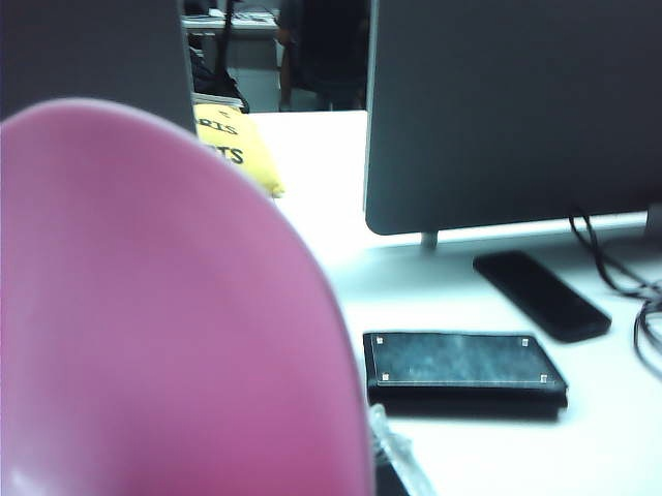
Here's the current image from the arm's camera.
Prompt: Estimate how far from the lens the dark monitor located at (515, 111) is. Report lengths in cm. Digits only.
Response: 59.3

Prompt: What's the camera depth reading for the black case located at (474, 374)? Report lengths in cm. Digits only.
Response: 41.2

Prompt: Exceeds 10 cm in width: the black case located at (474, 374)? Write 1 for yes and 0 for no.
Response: 0

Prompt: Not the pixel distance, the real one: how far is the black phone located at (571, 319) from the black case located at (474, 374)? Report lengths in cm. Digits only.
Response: 16.4

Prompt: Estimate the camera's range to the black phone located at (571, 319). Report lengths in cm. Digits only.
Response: 50.5

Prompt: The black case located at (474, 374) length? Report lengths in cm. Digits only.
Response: 16.8

